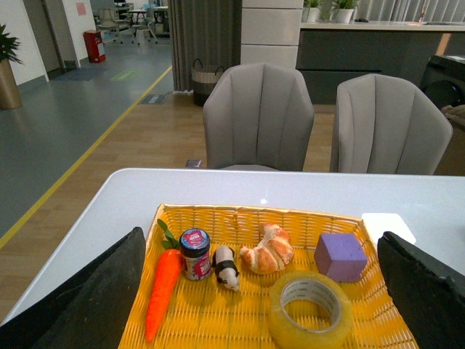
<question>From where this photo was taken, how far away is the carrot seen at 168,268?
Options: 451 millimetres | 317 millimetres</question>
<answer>451 millimetres</answer>
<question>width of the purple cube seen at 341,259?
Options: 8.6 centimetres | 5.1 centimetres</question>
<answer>8.6 centimetres</answer>
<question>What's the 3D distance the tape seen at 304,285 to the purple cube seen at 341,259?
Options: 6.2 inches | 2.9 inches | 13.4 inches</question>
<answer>2.9 inches</answer>
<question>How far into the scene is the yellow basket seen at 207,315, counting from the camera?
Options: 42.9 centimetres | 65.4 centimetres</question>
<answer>42.9 centimetres</answer>
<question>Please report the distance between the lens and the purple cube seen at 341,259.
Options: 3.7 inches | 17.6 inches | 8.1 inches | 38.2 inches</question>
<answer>17.6 inches</answer>
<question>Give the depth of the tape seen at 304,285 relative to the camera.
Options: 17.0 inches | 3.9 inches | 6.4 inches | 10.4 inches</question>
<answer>17.0 inches</answer>
